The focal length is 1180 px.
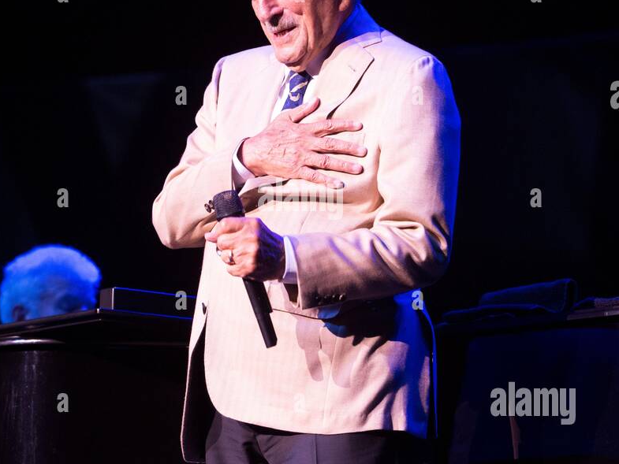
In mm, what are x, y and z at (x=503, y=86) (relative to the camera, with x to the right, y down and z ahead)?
(887, -667, 5415)

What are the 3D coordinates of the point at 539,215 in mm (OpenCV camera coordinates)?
(1024, -74, 5262)

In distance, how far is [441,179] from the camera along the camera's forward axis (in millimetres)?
2110

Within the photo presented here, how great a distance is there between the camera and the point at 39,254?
4363 mm

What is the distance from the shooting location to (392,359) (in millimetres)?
2090

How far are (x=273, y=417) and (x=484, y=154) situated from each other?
341 cm

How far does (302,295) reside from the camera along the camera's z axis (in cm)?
203

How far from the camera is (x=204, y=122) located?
8.03 feet

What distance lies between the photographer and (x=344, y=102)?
2.21 meters

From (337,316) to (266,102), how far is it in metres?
0.50

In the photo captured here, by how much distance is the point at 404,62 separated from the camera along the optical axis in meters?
2.20

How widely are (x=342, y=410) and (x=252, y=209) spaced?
44 centimetres

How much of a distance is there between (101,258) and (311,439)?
3.55 meters

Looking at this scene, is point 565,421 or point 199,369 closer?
point 199,369

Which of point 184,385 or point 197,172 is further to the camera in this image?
point 184,385

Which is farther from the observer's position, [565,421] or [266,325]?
[565,421]

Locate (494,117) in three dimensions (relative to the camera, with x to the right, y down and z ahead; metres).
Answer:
(0.84, -0.52, 5.38)

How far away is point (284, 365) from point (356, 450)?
0.65 ft

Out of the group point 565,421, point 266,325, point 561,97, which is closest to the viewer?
point 266,325

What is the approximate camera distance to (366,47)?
2.26m

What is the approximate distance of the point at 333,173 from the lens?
7.06 feet

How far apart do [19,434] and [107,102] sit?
3.22m

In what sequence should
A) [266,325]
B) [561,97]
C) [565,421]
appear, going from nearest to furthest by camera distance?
1. [266,325]
2. [565,421]
3. [561,97]
